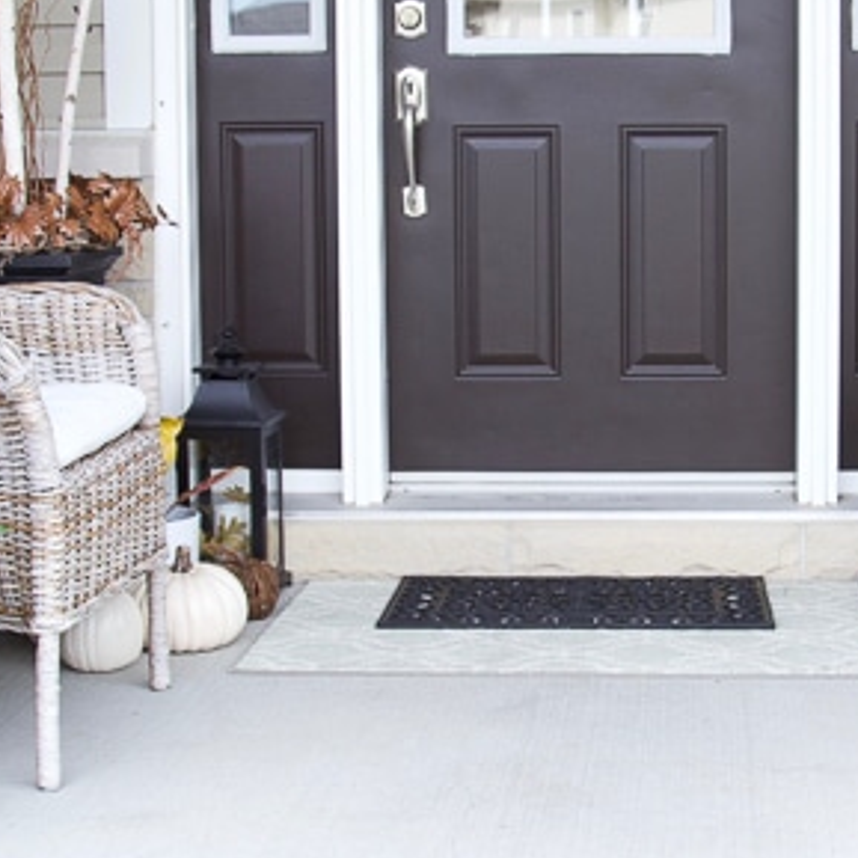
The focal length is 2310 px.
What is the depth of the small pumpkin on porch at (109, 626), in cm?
400.4
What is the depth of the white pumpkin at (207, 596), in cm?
419.9
